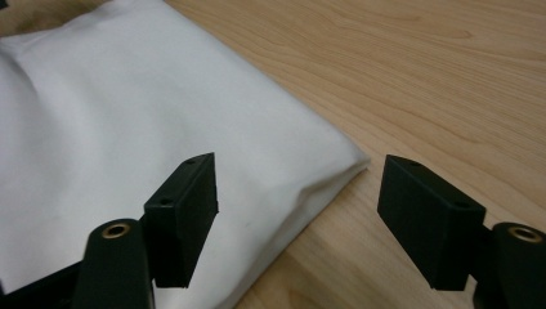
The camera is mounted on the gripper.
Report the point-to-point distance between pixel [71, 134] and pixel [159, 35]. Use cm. approx. 11.1 cm
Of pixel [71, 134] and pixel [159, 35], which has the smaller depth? pixel [71, 134]
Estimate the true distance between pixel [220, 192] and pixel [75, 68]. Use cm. approx. 19.3 cm
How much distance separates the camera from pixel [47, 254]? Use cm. approx. 14.4 cm
